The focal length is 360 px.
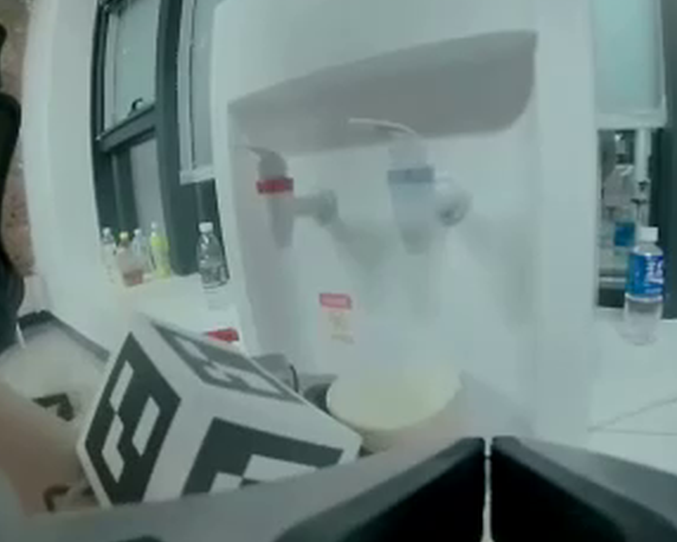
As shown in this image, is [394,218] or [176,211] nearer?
[394,218]

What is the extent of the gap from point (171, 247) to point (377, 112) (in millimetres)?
1456

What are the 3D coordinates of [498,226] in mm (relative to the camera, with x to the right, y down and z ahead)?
(91, -27, 194)

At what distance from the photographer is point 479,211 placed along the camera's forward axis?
201 millimetres

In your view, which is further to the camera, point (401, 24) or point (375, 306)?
point (375, 306)

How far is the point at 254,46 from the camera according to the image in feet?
0.82

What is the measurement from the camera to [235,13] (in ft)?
0.85

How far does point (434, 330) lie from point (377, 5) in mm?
207

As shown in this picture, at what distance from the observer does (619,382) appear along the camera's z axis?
0.38 m

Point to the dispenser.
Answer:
(403, 169)

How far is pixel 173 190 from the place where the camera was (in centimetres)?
144.5

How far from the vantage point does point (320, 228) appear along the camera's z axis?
0.941ft

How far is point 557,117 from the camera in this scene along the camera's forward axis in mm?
136

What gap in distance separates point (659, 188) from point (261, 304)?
747 millimetres

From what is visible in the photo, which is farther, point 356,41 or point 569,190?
point 356,41

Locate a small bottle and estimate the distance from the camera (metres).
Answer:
(647, 282), 0.408 metres

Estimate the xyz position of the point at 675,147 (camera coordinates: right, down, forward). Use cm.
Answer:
(56.0, -22.5, 41.3)

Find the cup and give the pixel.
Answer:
(389, 413)

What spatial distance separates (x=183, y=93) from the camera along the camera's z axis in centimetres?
137.4

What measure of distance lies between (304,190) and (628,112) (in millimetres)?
671
